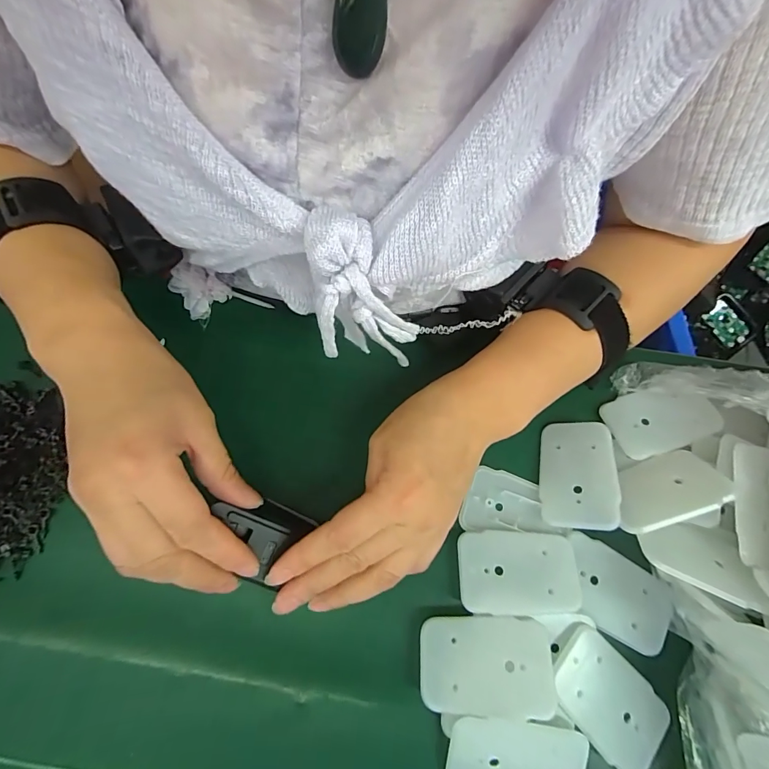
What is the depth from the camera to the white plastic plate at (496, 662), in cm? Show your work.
Opposite edges: (420, 667), (553, 667)
Real size across the view ≈ 7.0 cm
Size in the image = 553 - 420 = 133 px
Focal length ≈ 400 px
Depth = focal length × real size / size in the image = 400 × 7.0 / 133 = 21.1 cm
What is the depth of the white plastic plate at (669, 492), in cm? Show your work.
Opposite edges: (620, 515), (732, 481)
Real size across the view ≈ 7.1 cm
Size in the image = √((732 - 620)² + (515 - 481)²) = 117 px
Depth = focal length × real size / size in the image = 400 × 7.1 / 117 = 24.3 cm
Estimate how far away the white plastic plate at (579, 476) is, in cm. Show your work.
Opposite edges: (579, 422), (579, 529)
Real size across the view ≈ 6.8 cm
Size in the image = 529 - 422 = 107 px
Depth = focal length × real size / size in the image = 400 × 6.8 / 107 = 25.4 cm
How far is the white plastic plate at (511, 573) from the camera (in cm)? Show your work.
Opposite edges: (458, 572), (578, 572)
Real size across the view ≈ 7.0 cm
Size in the image = 578 - 458 = 120 px
Depth = focal length × real size / size in the image = 400 × 7.0 / 120 = 23.3 cm
